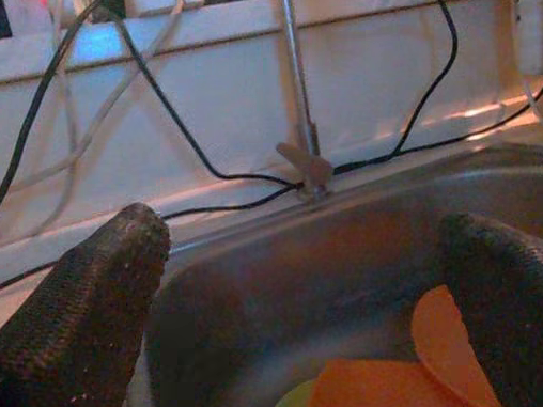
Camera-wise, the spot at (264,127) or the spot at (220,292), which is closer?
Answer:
The spot at (220,292).
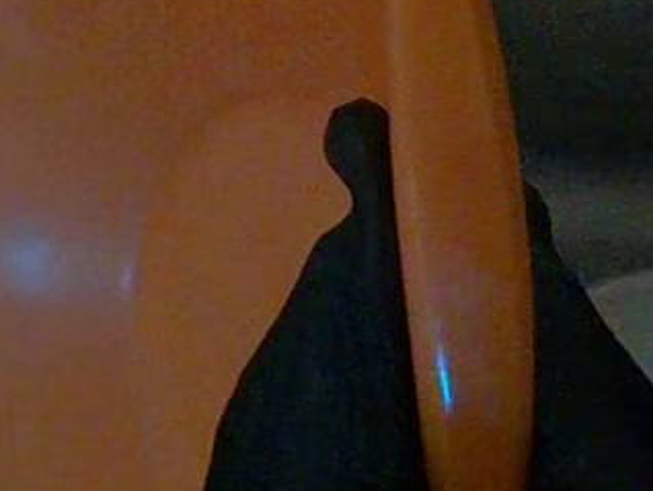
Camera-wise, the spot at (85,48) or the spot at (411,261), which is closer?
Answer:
The spot at (411,261).
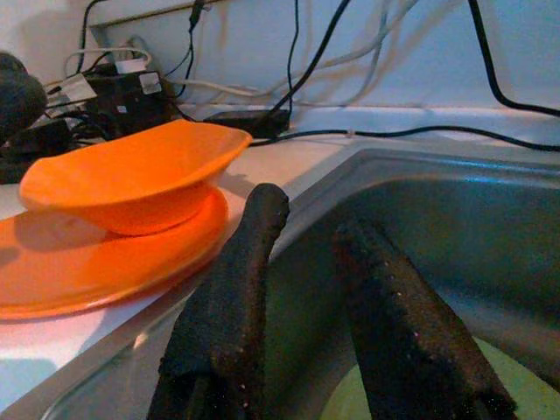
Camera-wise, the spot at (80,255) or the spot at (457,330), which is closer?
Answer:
The spot at (457,330).
